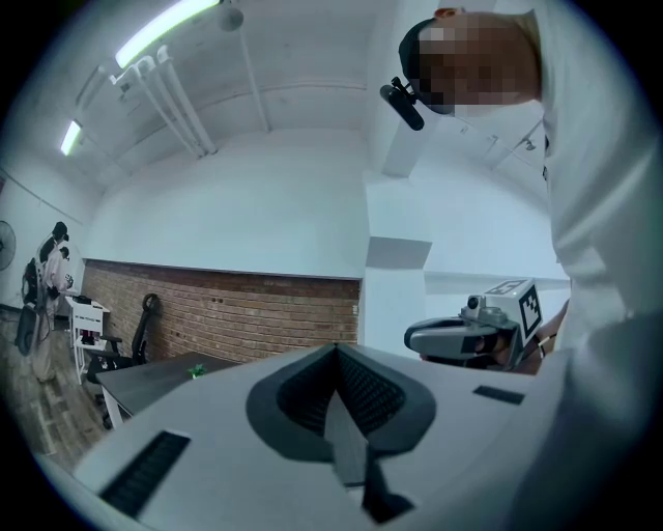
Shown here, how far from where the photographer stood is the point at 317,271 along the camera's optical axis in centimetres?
100.4

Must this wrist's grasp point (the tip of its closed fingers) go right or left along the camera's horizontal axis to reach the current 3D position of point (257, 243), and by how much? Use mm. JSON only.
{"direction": "left", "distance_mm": 534}

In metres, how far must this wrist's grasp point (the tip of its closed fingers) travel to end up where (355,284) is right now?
1.029

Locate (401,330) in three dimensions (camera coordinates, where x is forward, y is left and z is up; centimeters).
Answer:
(86.4, -42.1, -38.6)

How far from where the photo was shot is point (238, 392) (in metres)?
0.050

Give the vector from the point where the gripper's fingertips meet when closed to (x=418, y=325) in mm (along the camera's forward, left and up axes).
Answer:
(72, -104, -23)

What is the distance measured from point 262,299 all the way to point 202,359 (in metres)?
0.660

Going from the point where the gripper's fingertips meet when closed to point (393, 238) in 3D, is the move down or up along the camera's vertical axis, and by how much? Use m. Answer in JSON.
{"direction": "up", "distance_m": 0.217}

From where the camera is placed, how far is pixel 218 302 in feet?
3.462

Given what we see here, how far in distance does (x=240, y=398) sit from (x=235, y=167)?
180.2cm

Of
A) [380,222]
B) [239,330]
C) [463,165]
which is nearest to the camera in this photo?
[380,222]

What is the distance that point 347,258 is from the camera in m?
1.032

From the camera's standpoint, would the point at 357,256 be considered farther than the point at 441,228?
No

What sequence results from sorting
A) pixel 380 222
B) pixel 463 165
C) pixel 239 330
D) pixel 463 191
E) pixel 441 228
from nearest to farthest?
1. pixel 380 222
2. pixel 239 330
3. pixel 441 228
4. pixel 463 191
5. pixel 463 165

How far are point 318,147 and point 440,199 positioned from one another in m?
1.258

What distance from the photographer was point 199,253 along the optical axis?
39.64 inches

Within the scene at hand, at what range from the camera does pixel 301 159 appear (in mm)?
1255

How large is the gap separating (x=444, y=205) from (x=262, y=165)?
67.54 inches

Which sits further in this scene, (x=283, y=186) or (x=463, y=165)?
(x=463, y=165)

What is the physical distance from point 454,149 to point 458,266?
1.635 m

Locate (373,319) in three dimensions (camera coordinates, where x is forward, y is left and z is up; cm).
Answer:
(87.8, -24.5, -31.4)

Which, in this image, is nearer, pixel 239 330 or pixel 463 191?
pixel 239 330

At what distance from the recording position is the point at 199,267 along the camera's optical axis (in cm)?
98.1

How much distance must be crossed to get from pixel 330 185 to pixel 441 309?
1.304 metres

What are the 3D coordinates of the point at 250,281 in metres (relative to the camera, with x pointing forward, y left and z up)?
(1.103, 0.619, -0.113)

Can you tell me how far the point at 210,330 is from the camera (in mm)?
999

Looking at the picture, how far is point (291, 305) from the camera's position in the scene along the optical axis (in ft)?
3.523
